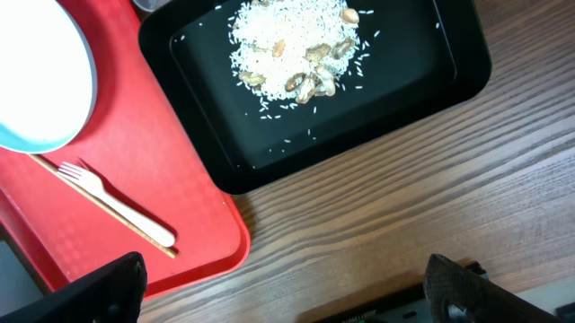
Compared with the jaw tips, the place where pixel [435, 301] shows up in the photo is lower.
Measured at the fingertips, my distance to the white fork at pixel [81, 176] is 352 millimetres.
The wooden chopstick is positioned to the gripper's left.
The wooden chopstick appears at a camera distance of 345 millimetres.
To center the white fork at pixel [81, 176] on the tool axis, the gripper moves 246 millimetres to the left and 90 millimetres down.
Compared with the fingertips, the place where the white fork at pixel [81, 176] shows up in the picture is higher.
